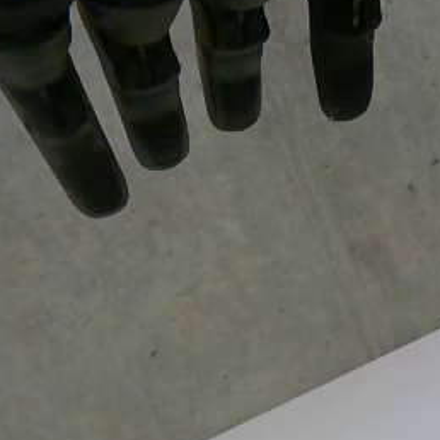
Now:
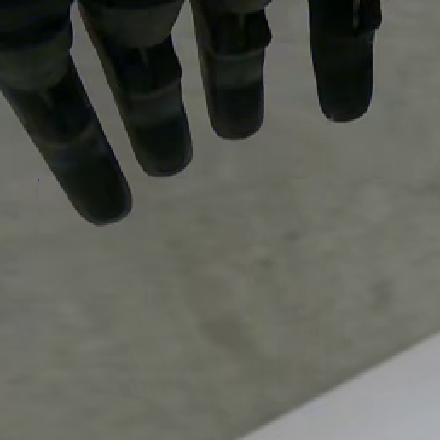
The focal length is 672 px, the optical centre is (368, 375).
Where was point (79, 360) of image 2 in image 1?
[237, 275]
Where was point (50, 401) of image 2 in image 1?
[211, 312]
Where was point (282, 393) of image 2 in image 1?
[420, 316]
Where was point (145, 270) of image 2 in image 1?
[299, 191]
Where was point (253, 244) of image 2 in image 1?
[399, 168]
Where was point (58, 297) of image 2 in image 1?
[221, 214]
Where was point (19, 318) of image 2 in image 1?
[186, 233]
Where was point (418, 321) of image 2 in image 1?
out of view
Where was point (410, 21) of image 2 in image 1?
out of view
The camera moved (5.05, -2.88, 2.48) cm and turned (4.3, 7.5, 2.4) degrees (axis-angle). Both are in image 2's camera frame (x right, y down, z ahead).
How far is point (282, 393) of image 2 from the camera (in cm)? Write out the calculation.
Match in image 1: (420, 316)
Lens distortion: small
Without the rotation = (420, 316) rotated by (-4.3, -7.5, -2.4) degrees = (330, 366)
Disparity in x = 330 − 282 = 48 px
Pixels from centre = 330 − 368 = -38 px
Depth = (focal length × move right − pixels from centre × move ahead) / disparity = (672 × 5.05 − (-38) × 2.48) / 48 = (3393.6 − (-94.24)) / 48 = 3487.84 / 48 = 72.7 cm
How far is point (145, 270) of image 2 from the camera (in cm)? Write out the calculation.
Match in image 1: (299, 191)
Lens distortion: small
Without the rotation = (299, 191) rotated by (-4.3, -7.5, -2.4) degrees = (204, 246)
Disparity in x = 204 − 145 = 59 px
Pixels from centre = 204 − 368 = -164 px
Depth = (focal length × move right − pixels from centre × move ahead) / disparity = (672 × 5.05 − (-164) × 2.48) / 59 = (3393.6 − (-406.72)) / 59 = 3800.32 / 59 = 64.4 cm
